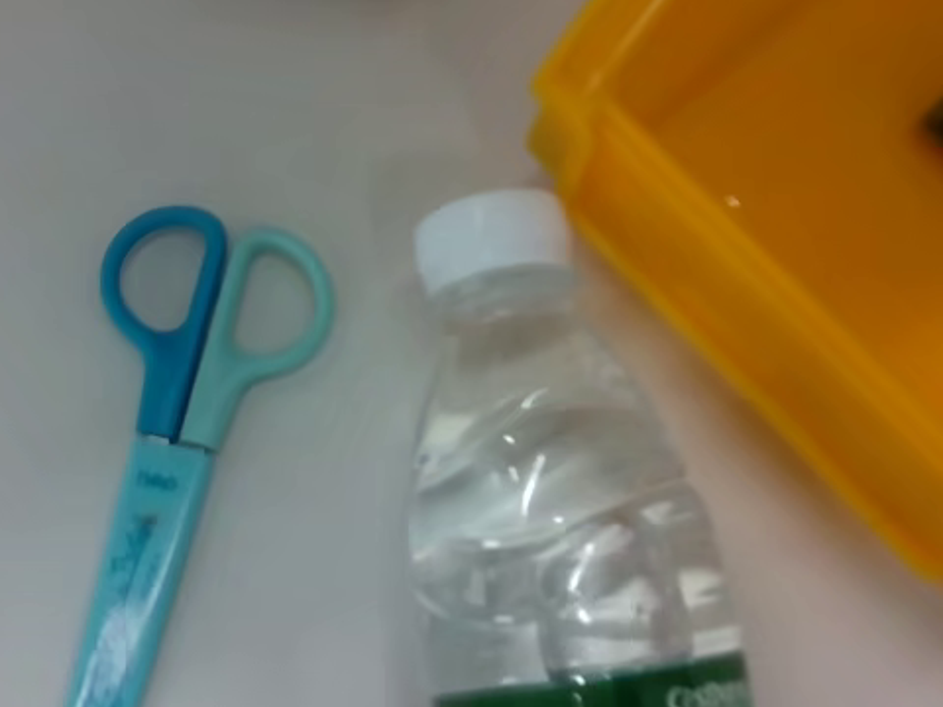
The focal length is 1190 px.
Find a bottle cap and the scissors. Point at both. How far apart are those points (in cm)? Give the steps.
Bottle cap: at (478, 234), depth: about 23.4 cm
Scissors: at (199, 376), depth: about 26.5 cm
Offset across the image: about 6.5 cm
Depth offset = 26.5 - 23.4 = 3.1 cm
Distance = sqrt(offset across the image^2 + depth offset^2) = sqrt(6.5^2 + 3.1^2) = 7.2 cm
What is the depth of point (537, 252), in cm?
23.5
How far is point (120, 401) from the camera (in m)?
0.269
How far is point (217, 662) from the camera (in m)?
0.255
